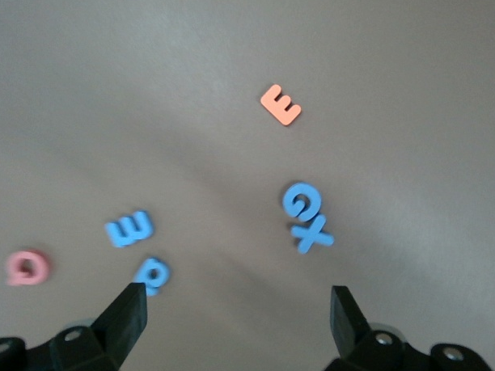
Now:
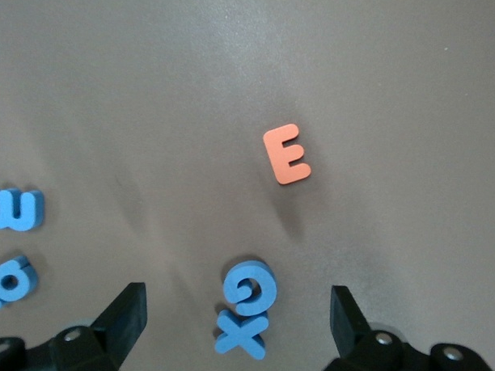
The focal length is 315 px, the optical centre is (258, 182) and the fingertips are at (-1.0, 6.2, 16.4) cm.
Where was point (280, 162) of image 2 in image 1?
[279, 112]
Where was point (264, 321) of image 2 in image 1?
[321, 217]
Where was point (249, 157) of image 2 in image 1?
[259, 119]
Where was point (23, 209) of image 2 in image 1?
[141, 223]
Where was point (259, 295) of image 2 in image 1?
[309, 202]
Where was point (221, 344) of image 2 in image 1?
[303, 246]
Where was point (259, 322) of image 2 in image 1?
[318, 220]
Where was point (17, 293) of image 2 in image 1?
[161, 281]
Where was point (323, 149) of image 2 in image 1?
[302, 91]
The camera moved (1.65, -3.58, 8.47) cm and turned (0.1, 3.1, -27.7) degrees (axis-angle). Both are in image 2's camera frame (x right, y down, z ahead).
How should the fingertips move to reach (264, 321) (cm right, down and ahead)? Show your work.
Same point in image 1: (321, 217)
Lens distortion: small
Without the rotation = (321, 217) rotated by (-0.1, -3.1, 27.7) degrees = (281, 238)
Disparity in y = 238 − 321 = -83 px
Pixels from centre = 238 − 182 = 56 px
Depth = (focal length × move down − pixels from centre × move ahead) ÷ disparity = (315 × (-3.58) − 56 × 8.47) ÷ (-83) = (-1127.7 − 474.32) ÷ (-83) = -1602.02 ÷ (-83) = 19.3 cm
Right of the camera = (x − centre x) × depth ÷ focal length = (264 − 258) × 19.3 ÷ 315 = 0.4 cm
Down from the camera = (y − centre y) × depth ÷ focal length = (321 − 182) × 19.3 ÷ 315 = 8.5 cm
From the fingertips = (right, down, depth) − fingertips = (0.4, 8.5, 19.3) − (-1.0, 6.2, 16.4) = (1.4, 2.3, 2.9) cm
Between the fingers? no
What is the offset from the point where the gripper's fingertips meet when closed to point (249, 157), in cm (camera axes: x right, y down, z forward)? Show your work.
Same point in image 1: (259, 119)
Lens distortion: small
Without the rotation = (259, 119) rotated by (-0.1, -3.1, 27.7) degrees = (272, 123)
Disparity in y = 123 − 157 = -34 px
Pixels from centre = 123 − 182 = -59 px
Depth = (focal length × move down − pixels from centre × move ahead) ÷ disparity = (315 × (-3.58) − (-59) × 8.47) ÷ (-34) = (-1127.7 − (-499.73)) ÷ (-34) = -627.97 ÷ (-34) = 18.5 cm
Right of the camera = (x − centre x) × depth ÷ focal length = (249 − 258) × 18.5 ÷ 315 = -0.5 cm
Down from the camera = (y − centre y) × depth ÷ focal length = (157 − 182) × 18.5 ÷ 315 = -1.5 cm
From the fingertips = (right, down, depth) − fingertips = (-0.5, -1.5, 18.5) − (-1.0, 6.2, 16.4) = (0.5, -7.7, 2.1) cm
Between the fingers? no
